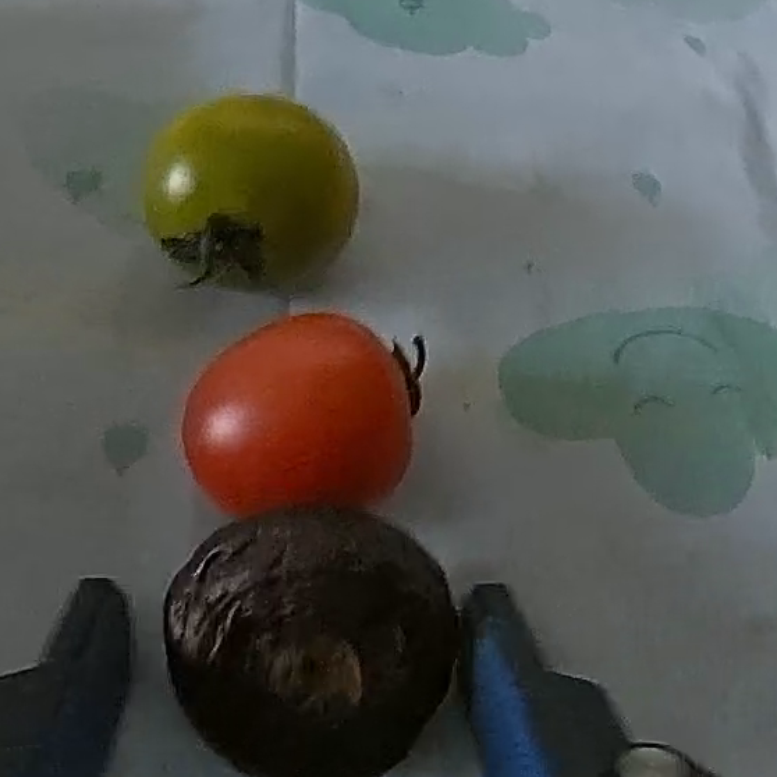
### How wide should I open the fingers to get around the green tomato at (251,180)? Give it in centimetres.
~3.5 centimetres

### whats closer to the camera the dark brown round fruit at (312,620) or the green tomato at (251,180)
The dark brown round fruit

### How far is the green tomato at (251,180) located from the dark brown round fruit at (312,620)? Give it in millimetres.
~69 millimetres

